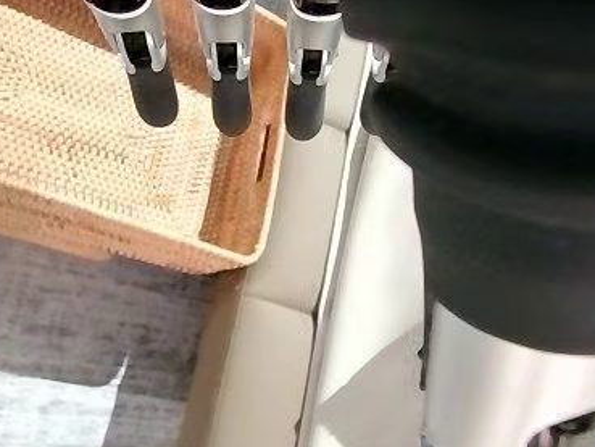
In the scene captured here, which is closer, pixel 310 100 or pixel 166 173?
pixel 310 100

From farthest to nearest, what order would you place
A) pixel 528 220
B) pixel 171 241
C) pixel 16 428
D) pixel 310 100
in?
pixel 16 428
pixel 171 241
pixel 310 100
pixel 528 220

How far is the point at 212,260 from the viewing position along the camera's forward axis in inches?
18.81

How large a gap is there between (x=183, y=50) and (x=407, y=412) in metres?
0.456

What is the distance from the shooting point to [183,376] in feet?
2.083

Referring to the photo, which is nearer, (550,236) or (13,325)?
(550,236)

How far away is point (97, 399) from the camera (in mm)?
571

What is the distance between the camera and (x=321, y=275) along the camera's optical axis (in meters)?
0.503

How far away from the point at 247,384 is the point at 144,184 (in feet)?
0.789

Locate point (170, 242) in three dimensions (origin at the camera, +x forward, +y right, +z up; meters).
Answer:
(0.446, -0.115, -0.018)

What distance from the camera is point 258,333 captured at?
468 mm

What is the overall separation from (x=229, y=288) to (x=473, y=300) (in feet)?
1.450

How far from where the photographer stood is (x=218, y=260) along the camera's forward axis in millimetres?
475

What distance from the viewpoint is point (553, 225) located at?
0.063 meters

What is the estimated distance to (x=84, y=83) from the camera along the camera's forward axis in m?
0.523

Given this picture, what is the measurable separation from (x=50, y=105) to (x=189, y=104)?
0.499 feet

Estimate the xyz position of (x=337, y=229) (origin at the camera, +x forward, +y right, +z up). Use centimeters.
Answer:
(51.8, 4.0, -0.7)

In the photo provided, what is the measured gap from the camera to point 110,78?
540 millimetres

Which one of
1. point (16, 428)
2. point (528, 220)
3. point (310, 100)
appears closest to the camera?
point (528, 220)

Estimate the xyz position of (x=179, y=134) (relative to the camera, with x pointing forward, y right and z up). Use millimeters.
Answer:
(572, -136, 102)

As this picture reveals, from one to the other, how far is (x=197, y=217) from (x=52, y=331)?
21.4 centimetres

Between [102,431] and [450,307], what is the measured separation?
59.5 centimetres

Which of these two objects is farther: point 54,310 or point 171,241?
point 54,310
